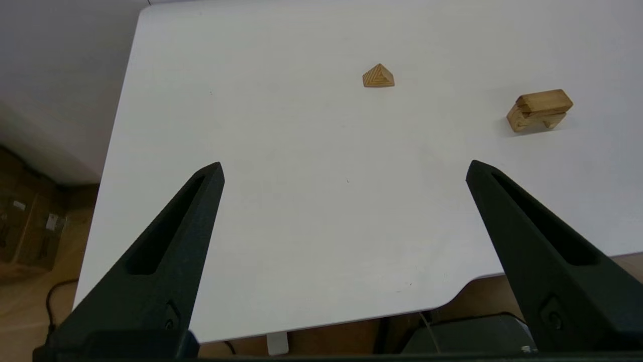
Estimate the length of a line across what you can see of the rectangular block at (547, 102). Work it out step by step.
True span: about 6.5 cm
Edge pixels: (519, 107), (569, 99)
Apparent span = sqrt((569 - 519)^2 + (107 - 99)^2) = 51 px
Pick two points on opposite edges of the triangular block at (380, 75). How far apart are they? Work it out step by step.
True span: about 4.6 cm
Edge pixels: (362, 75), (393, 75)
Apparent span = 393 - 362 = 31 px
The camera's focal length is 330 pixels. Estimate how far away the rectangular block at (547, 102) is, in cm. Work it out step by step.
Depth = focal length * true span / apparent span = 330 * 6.5 / 51 = 42.1 cm
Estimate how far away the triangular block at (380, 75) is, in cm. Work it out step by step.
Depth = focal length * true span / apparent span = 330 * 4.6 / 31 = 49.0 cm
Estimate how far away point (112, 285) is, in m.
0.07
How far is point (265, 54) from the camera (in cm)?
53.6
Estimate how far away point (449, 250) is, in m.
0.37
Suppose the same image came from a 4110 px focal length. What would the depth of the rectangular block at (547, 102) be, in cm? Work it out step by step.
Depth = focal length * true span / apparent span = 4110 * 6.5 / 51 = 523.8 cm
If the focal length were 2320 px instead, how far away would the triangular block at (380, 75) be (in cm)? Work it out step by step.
Depth = focal length * true span / apparent span = 2320 * 4.6 / 31 = 344.3 cm
